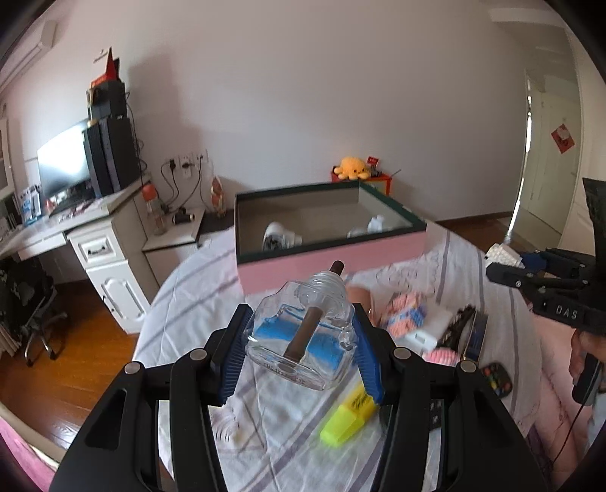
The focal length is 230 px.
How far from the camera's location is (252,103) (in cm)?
109.7

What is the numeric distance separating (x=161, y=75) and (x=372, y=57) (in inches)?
50.34

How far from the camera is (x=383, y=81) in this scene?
1.156m

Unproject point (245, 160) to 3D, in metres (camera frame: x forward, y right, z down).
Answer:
(1.252, -0.300, -0.512)

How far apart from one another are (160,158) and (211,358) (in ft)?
4.607

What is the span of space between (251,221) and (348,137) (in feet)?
3.763

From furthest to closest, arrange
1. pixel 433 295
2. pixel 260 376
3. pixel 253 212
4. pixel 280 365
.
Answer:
pixel 253 212 → pixel 433 295 → pixel 260 376 → pixel 280 365

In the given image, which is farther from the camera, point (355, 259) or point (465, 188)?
point (465, 188)

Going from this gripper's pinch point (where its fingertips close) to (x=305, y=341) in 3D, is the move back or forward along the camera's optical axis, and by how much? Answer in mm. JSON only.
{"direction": "back", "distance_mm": 38}

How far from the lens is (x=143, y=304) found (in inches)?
37.41

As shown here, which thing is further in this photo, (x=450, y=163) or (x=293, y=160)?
(x=450, y=163)

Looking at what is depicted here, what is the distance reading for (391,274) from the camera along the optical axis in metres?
0.312

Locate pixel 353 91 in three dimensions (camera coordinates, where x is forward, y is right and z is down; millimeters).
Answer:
(1169, 342, -969)

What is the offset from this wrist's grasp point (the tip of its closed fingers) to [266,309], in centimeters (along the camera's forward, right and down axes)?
(-1.9, -1.5, -0.5)

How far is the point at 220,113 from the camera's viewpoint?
1.081 metres

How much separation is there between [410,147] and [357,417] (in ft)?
5.702

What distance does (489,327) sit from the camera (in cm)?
20.1

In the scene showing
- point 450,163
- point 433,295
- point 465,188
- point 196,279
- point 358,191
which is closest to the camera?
point 433,295

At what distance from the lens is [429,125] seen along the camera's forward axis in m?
1.368

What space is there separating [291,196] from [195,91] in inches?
41.57

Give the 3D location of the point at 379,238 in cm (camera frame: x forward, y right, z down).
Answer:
(30.2, 11.1, -1.4)

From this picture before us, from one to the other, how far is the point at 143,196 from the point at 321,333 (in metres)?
1.226

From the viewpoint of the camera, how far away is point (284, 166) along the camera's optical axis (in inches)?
52.21

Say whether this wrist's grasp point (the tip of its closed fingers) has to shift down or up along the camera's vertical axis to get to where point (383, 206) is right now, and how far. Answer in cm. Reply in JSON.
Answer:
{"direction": "up", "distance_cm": 11.8}

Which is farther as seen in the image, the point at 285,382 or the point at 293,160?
the point at 293,160

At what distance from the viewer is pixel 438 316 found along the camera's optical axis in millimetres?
213

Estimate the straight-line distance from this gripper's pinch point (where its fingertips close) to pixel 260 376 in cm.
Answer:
11.0
